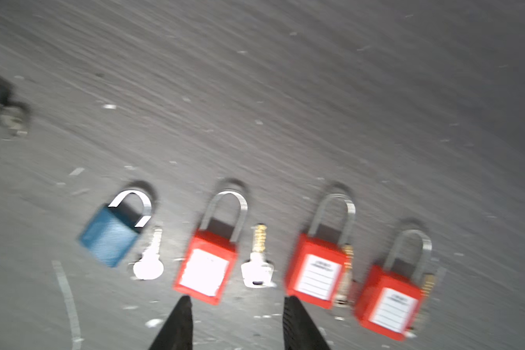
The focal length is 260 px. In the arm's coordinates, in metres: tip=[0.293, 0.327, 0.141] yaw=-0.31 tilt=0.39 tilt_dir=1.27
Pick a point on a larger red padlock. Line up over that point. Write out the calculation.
Larger red padlock: at (315, 267)
Spot straight below the gripper: (239, 209)
Error right in the picture ≈ 0.060 m
Error up in the picture ≈ -0.040 m
Picture right, in the arm's axes = (cos(yaw), sin(yaw)) = (cos(-0.31), sin(-0.31)) = (0.952, -0.305)
Picture up, in the arm's axes = (-sin(yaw), cos(yaw)) = (0.305, 0.952)
Move = error right · picture right + error up · picture up = 0.060 · (0.952, -0.305) + (-0.040) · (0.305, 0.952) = (0.045, -0.056) m
New position = tip + move = (0.293, 0.327) + (0.045, -0.056) = (0.338, 0.271) m
Distance to move = √(0.045² + (-0.056)²) = 0.072 m
Already lined up (within 0.02 m)? 0.072 ≥ 0.02, so no
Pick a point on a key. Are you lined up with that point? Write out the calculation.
Key: at (255, 269)
Spot straight below the gripper: (239, 209)
Error right in the picture ≈ 0.014 m
Error up in the picture ≈ -0.049 m
Picture right, in the arm's axes = (cos(yaw), sin(yaw)) = (cos(-0.31), sin(-0.31)) = (0.952, -0.305)
Picture up, in the arm's axes = (-sin(yaw), cos(yaw)) = (0.305, 0.952)
Move = error right · picture right + error up · picture up = 0.014 · (0.952, -0.305) + (-0.049) · (0.305, 0.952) = (-0.002, -0.051) m
New position = tip + move = (0.293, 0.327) + (-0.002, -0.051) = (0.291, 0.276) m
Distance to move = √((-0.002)² + (-0.051)²) = 0.051 m
Lined up (within 0.02 m)? 0.051 ≥ 0.02, so no
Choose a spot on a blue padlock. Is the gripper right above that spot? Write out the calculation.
Blue padlock: at (110, 235)
Spot straight below the gripper: (239, 209)
Error right in the picture ≈ -0.103 m
Error up in the picture ≈ -0.014 m
Picture right, in the arm's axes = (cos(yaw), sin(yaw)) = (cos(-0.31), sin(-0.31)) = (0.952, -0.305)
Picture up, in the arm's axes = (-sin(yaw), cos(yaw)) = (0.305, 0.952)
Move = error right · picture right + error up · picture up = -0.103 · (0.952, -0.305) + (-0.014) · (0.305, 0.952) = (-0.102, 0.018) m
New position = tip + move = (0.293, 0.327) + (-0.102, 0.018) = (0.191, 0.345) m
Distance to move = √((-0.102)² + 0.018²) = 0.104 m
Lined up (within 0.02 m)? 0.104 ≥ 0.02, so no
